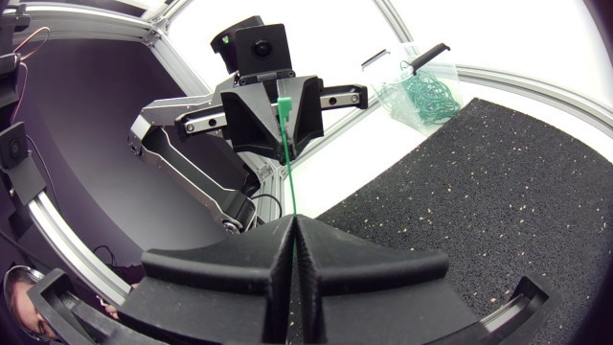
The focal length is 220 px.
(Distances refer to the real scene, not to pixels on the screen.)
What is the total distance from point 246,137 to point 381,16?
0.79 metres

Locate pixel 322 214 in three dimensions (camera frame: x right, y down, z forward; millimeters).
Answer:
(55, 117, 475)

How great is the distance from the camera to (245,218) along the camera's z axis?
1.431 feet

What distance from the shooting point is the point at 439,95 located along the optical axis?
39.6cm

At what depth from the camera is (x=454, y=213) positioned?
0.26 meters

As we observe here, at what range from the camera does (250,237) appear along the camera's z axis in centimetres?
6.6

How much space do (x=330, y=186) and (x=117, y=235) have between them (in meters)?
1.32

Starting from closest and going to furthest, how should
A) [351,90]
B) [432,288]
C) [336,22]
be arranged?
[432,288]
[351,90]
[336,22]

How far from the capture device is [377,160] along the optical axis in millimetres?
509

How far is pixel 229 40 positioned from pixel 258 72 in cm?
7.2

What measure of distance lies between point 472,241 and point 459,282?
0.06 m

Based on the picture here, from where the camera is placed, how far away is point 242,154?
77.7cm

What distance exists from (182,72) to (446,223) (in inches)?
32.89

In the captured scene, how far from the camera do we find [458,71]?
486 mm

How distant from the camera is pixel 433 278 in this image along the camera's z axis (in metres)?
0.04

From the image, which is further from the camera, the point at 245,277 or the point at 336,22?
the point at 336,22

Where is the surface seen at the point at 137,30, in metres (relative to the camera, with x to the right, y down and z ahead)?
(-0.527, -0.434, 0.471)

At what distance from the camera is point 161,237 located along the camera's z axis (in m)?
1.25

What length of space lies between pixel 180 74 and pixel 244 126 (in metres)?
0.68

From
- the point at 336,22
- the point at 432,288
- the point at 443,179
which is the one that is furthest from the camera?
the point at 336,22

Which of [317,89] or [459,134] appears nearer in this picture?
[317,89]

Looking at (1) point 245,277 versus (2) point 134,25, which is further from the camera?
(2) point 134,25

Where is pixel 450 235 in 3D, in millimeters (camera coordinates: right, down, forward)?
(214, 103, 237)
